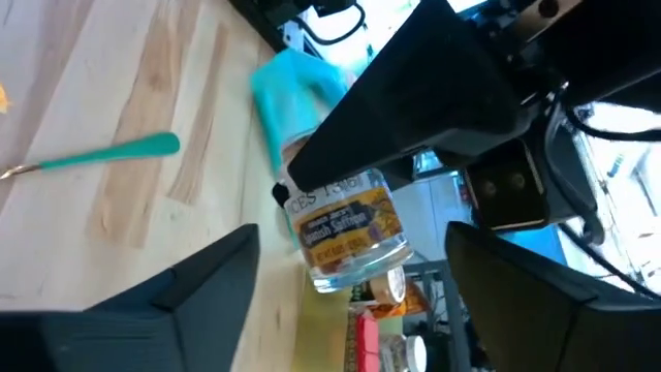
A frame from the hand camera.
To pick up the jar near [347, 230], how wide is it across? 3.9 centimetres
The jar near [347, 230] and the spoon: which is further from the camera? the spoon
